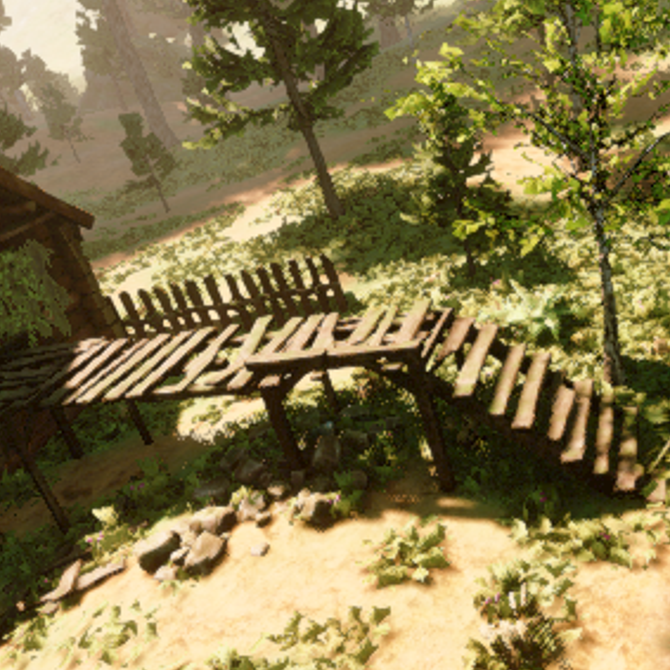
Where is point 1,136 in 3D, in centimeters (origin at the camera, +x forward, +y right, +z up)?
(2679, -1042, 640)

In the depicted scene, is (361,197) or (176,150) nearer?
(361,197)

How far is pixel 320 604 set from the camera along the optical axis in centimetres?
839

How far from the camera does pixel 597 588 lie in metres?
7.59

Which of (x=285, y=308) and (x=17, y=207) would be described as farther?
(x=285, y=308)

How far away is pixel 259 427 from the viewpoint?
11.9 m

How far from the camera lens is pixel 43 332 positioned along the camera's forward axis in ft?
50.5

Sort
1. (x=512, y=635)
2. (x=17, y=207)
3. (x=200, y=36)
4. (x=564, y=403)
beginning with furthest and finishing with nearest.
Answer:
(x=200, y=36) > (x=17, y=207) > (x=564, y=403) > (x=512, y=635)

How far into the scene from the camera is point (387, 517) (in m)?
9.24

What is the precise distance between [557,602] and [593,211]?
4.58m

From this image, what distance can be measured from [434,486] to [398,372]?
1.67 m

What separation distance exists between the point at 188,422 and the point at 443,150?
22.2 ft

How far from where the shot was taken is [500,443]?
9630 mm

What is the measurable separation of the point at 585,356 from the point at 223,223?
1470 cm

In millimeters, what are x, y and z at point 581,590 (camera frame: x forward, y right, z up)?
(7619, 2610, -2696)

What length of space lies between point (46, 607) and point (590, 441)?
7.09 meters

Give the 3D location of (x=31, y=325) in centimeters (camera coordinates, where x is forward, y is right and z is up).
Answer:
(1511, -537, 16)

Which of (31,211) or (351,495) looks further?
(31,211)

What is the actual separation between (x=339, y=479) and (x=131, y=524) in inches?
126

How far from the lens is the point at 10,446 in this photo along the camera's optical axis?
11322mm

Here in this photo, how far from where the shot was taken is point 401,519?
9154 mm

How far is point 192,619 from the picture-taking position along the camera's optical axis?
28.7 ft

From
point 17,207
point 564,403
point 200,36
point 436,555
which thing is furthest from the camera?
point 200,36
